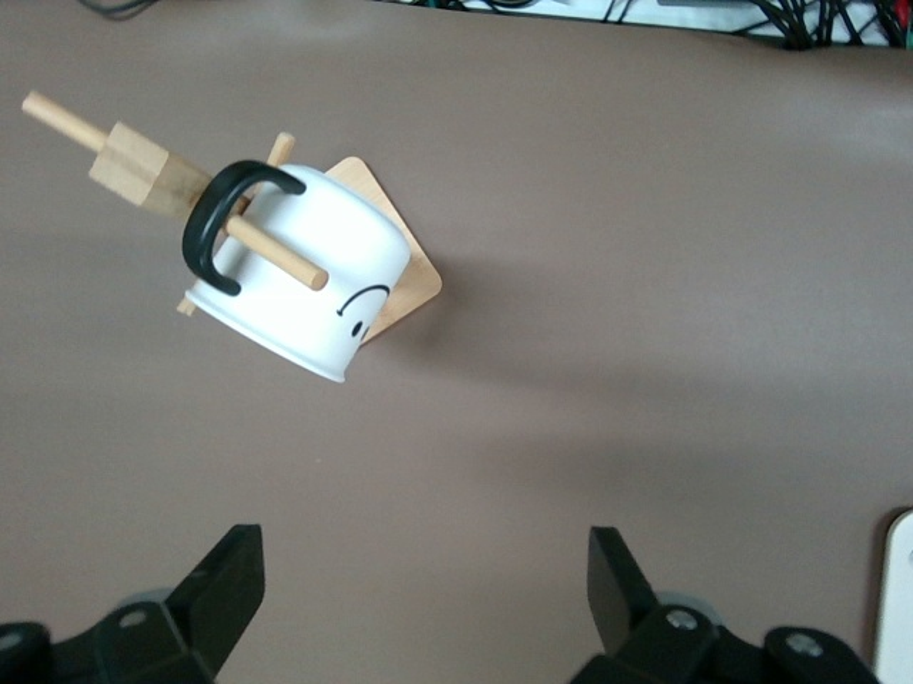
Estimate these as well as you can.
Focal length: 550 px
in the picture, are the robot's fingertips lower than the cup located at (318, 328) yes
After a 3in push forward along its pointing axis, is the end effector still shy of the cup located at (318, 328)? yes
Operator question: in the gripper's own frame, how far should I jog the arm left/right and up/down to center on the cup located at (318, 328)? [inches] left 2.4in, up 2.4in
